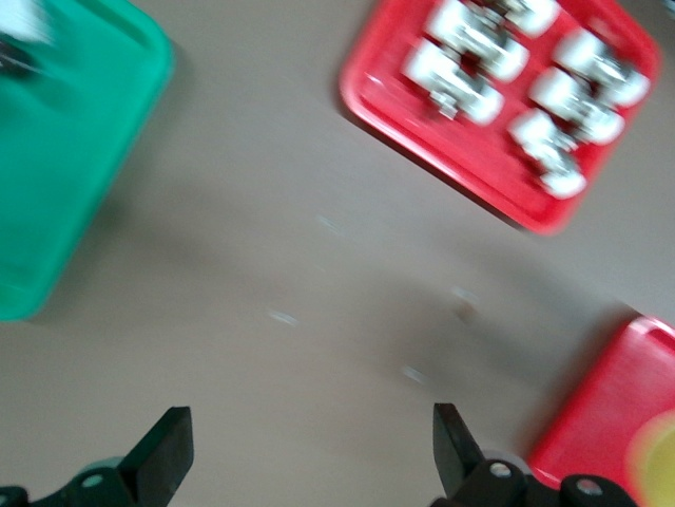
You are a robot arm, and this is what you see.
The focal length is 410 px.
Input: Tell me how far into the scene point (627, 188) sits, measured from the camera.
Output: 0.567 m
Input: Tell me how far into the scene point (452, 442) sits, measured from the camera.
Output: 0.122 m
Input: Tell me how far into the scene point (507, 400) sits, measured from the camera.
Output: 0.625 m
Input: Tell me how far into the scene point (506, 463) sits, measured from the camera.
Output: 0.106 m
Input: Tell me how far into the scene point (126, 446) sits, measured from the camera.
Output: 0.507 m
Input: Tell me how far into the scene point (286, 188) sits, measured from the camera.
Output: 0.466 m
